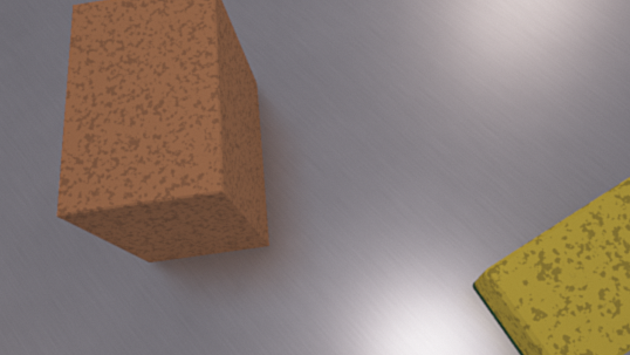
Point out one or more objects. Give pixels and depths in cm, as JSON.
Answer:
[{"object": "sponge", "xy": [597, 282], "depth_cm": 22.2}, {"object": "box", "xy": [162, 128], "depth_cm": 21.7}]

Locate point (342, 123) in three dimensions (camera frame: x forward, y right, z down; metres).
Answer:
(0.307, 0.017, -0.032)

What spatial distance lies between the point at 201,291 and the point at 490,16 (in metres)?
0.24

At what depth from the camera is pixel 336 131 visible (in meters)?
0.31

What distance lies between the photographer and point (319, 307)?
27.0 cm

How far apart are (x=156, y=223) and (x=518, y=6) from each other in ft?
0.83

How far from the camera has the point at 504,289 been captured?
22.5cm

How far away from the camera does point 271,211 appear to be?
293 millimetres

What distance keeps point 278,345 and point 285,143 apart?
11.4 centimetres

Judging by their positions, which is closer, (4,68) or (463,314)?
(463,314)

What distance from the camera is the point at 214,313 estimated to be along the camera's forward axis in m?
0.28

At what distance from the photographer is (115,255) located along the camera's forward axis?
0.29 m

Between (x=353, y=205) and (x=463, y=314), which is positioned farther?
(x=353, y=205)

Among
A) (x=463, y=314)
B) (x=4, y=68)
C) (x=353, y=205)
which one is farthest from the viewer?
(x=4, y=68)

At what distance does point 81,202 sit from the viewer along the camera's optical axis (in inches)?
8.21

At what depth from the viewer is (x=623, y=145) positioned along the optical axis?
0.28 metres

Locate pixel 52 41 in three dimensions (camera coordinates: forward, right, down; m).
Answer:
(0.356, -0.176, -0.091)
